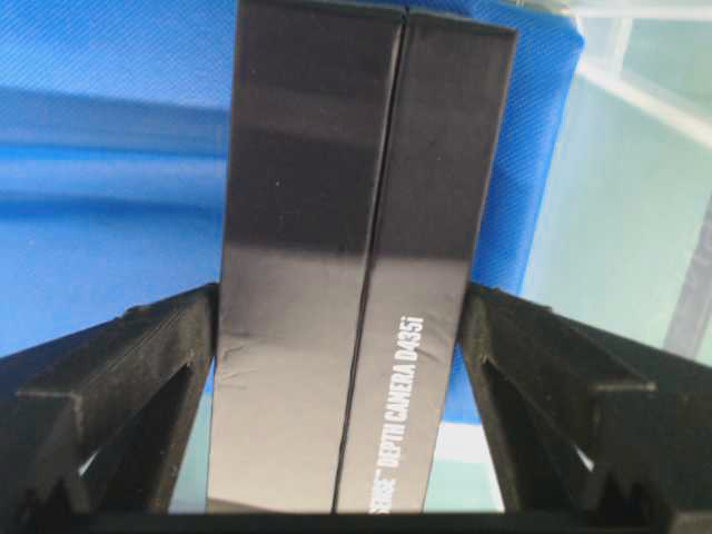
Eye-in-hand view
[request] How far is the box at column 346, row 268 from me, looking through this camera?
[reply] Approximately 0.14 metres
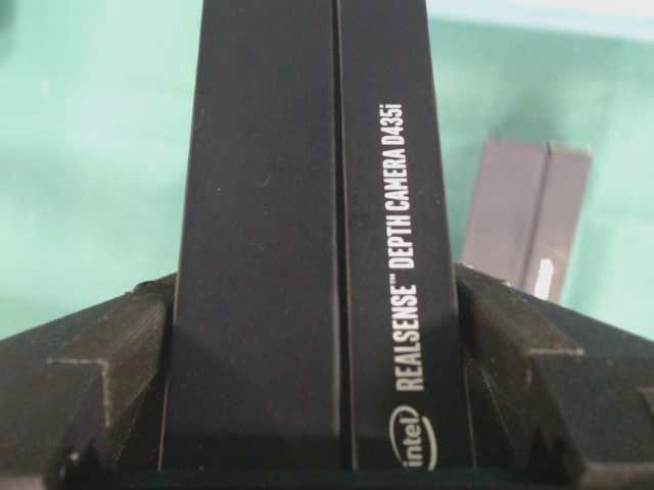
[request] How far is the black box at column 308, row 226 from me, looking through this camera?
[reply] Approximately 0.13 metres
